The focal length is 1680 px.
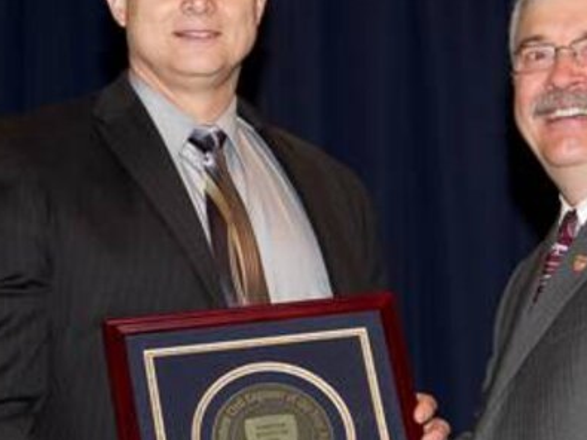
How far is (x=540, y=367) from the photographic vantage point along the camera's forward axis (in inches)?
119

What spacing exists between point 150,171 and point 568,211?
0.87 metres

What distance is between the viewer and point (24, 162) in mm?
3028

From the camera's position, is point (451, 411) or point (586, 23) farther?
point (451, 411)

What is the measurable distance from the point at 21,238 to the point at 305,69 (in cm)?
309

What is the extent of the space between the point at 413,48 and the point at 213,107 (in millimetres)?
2765

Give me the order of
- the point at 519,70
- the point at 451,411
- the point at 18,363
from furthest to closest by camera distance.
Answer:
the point at 451,411
the point at 519,70
the point at 18,363

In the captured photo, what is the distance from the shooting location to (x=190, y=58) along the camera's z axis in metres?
3.18

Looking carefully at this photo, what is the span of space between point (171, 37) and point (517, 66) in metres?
0.73

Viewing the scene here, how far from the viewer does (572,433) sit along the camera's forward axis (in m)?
2.94

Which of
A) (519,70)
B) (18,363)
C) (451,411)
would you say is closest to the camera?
(18,363)

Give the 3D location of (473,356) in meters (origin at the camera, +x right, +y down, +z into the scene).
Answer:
(0.61, 0.46, 5.75)

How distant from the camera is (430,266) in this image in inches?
230

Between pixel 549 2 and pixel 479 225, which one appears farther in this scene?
pixel 479 225

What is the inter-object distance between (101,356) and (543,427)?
78cm

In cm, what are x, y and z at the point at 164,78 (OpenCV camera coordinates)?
(-25, -27, 323)

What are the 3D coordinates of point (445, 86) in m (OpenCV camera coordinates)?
(0.52, -0.46, 5.89)

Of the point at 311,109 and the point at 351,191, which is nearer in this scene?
the point at 351,191

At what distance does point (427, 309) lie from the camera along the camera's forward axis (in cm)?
581

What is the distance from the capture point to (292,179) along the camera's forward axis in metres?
3.39

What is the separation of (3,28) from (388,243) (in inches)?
63.3

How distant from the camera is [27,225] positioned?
2942mm

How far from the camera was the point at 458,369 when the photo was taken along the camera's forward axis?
5745 millimetres
